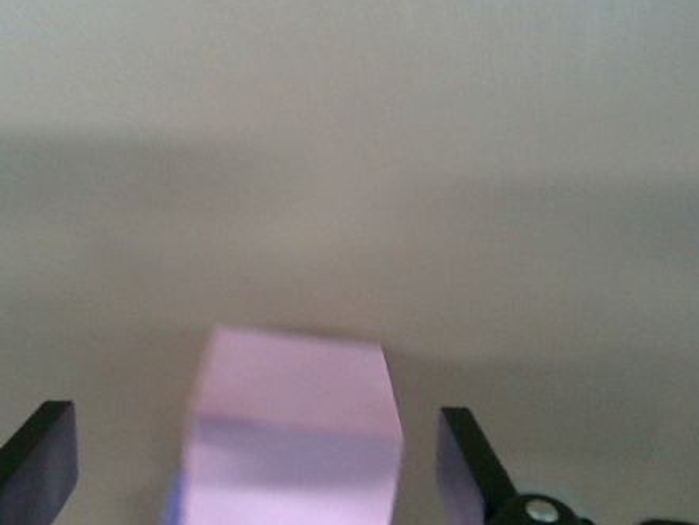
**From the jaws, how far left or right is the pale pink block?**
1.0cm to the right

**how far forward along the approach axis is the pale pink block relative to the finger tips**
About 0.6cm

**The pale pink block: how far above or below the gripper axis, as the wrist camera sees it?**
0.5cm down

